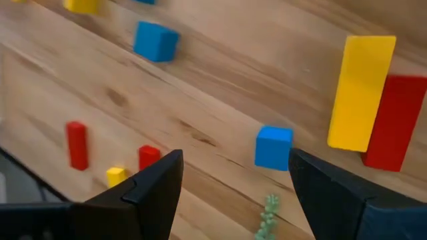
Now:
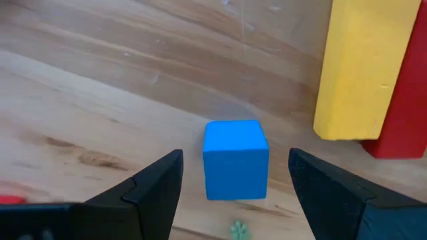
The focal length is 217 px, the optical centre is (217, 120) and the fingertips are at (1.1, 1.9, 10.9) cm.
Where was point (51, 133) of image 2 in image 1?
[183, 118]
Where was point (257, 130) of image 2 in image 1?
[289, 133]
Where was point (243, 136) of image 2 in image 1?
[280, 134]
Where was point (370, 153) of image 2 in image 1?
[363, 162]
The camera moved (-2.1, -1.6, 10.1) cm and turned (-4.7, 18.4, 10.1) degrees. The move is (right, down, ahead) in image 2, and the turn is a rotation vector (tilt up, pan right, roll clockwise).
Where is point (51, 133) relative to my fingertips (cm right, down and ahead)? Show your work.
Match in image 1: (183, 118)
Lens distortion: small
Corrected for the turn = (183, 118) rotated by (4.7, -18.4, -10.1) degrees = (104, 112)
Parallax in x = 104 - 51 = 53 px
Pixels from centre = 104 - 217 = -113 px
Depth = (focal length * move right - pixels from centre * move ahead) / parallax = (217 * (-2.1) - (-113) * 10.1) / 53 = (-455.7 - (-1141.3)) / 53 = 685.6 / 53 = 12.9 cm
Right of the camera ~ -10.0 cm
Down from the camera ~ 0.7 cm
From the fingertips = (right, down, depth) - fingertips = (-10.0, 0.7, 12.9) - (1.1, 1.9, 10.9) = (-11.1, -1.2, 2.0) cm
Between the fingers? no
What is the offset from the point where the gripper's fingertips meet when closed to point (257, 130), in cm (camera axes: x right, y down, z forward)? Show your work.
Match in image 1: (289, 133)
Lens distortion: small
Corrected for the turn = (289, 133) rotated by (4.7, -18.4, -10.1) degrees = (217, 109)
Parallax in x = 217 - 257 = -40 px
Pixels from centre = 217 - 217 = 0 px
Depth = (focal length * move right - pixels from centre * move ahead) / parallax = (217 * (-2.1) - 0 * 10.1) / (-40) = (-455.7 - 0) / (-40) = -455.7 / (-40) = 11.4 cm
Right of the camera = (x - centre x) * depth / focal length = (257 - 217) * 11.4 / 217 = 2.1 cm
Down from the camera = (y - centre y) * depth / focal length = (130 - 120) * 11.4 / 217 = 0.5 cm
From the fingertips = (right, down, depth) - fingertips = (2.1, 0.5, 11.4) - (1.1, 1.9, 10.9) = (1.0, -1.4, 0.5) cm
Between the fingers? maybe
